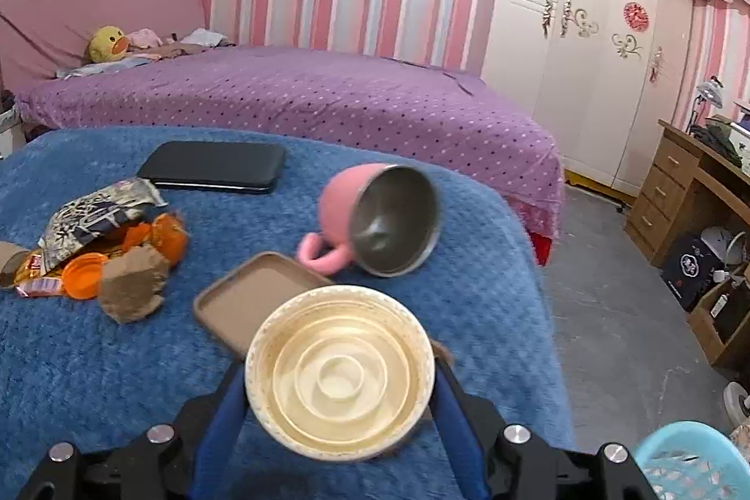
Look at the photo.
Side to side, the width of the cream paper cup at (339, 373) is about 59 mm.
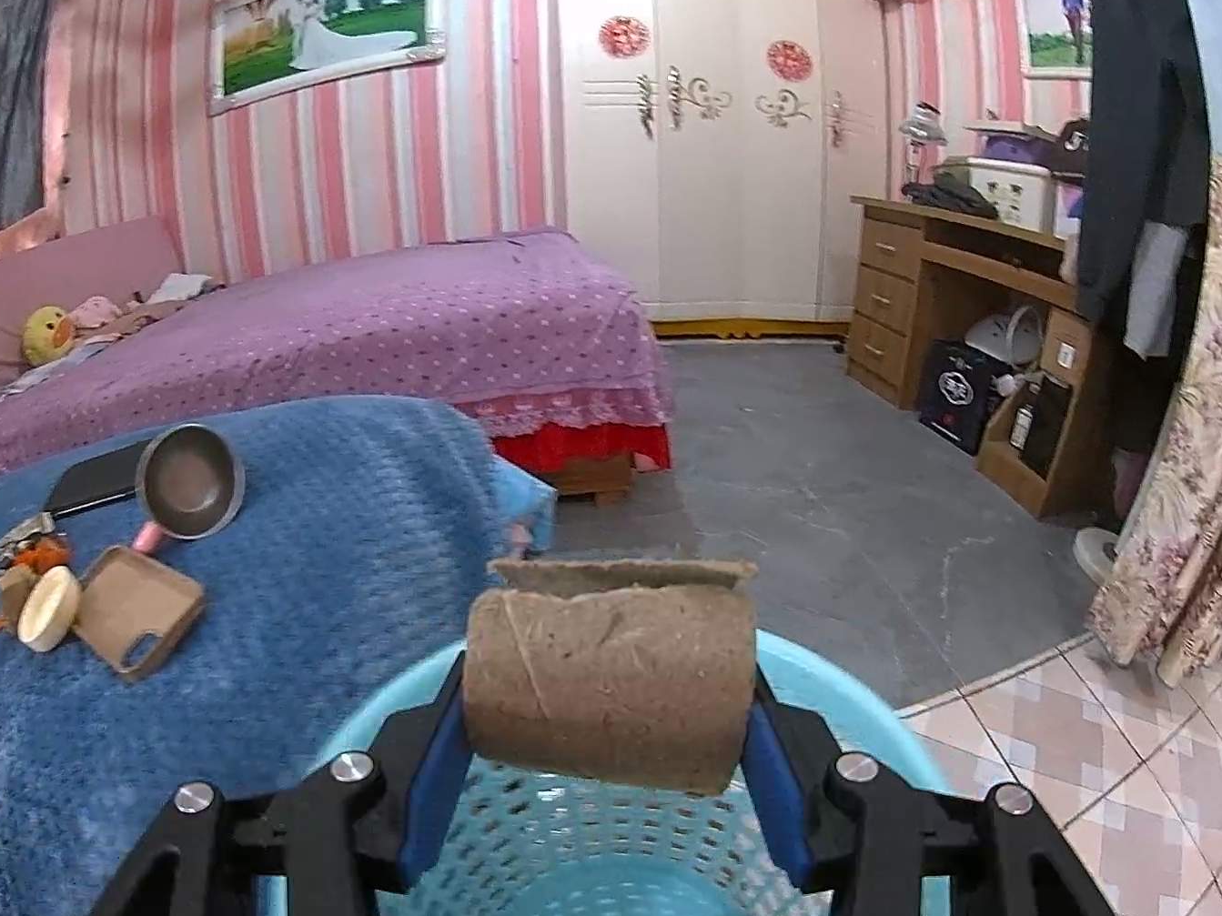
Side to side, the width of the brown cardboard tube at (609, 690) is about 54 mm.
